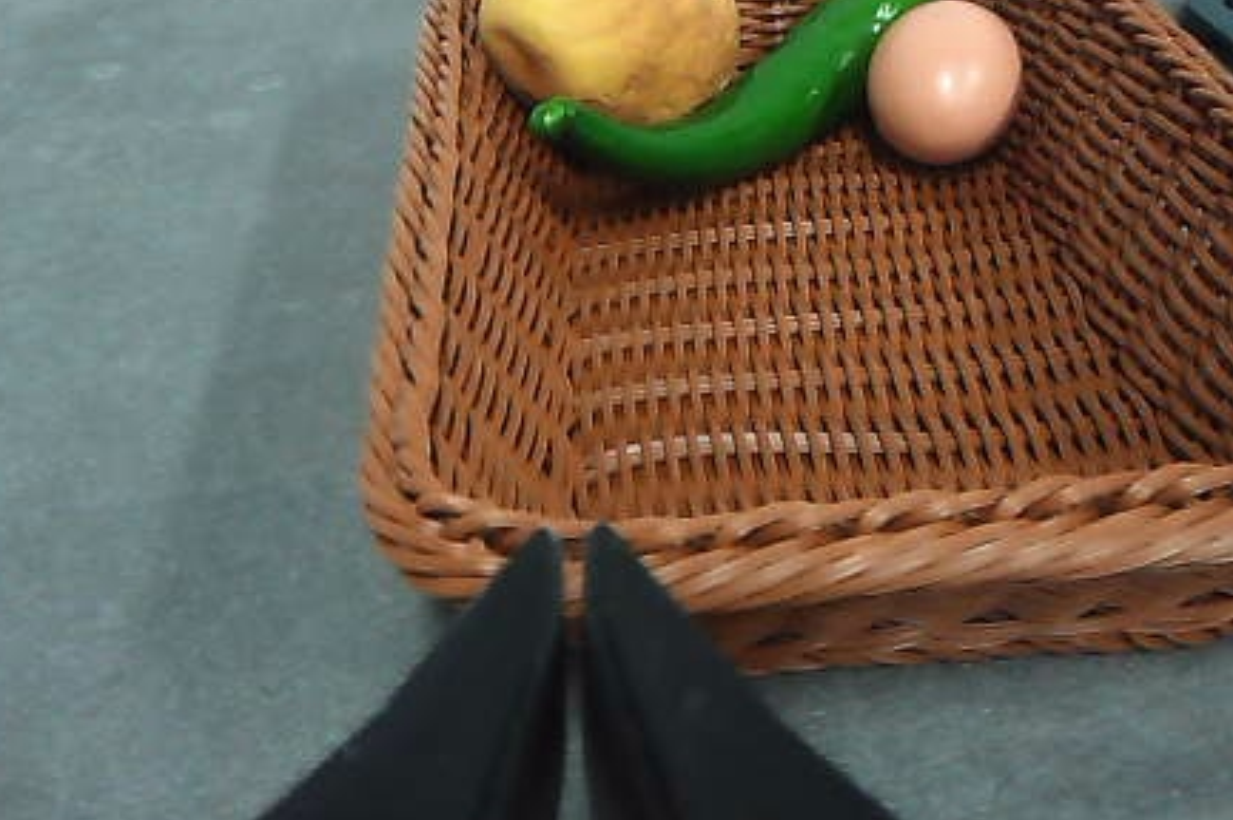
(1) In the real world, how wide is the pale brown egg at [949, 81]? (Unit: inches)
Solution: 1.7 inches
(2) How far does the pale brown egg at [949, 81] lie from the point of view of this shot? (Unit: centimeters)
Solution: 36.0 centimeters
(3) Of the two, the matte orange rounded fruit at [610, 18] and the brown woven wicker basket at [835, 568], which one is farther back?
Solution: the matte orange rounded fruit
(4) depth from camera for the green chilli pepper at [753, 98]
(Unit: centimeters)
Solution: 37.9 centimeters
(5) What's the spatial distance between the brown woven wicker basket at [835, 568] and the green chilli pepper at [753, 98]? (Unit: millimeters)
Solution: 207 millimeters
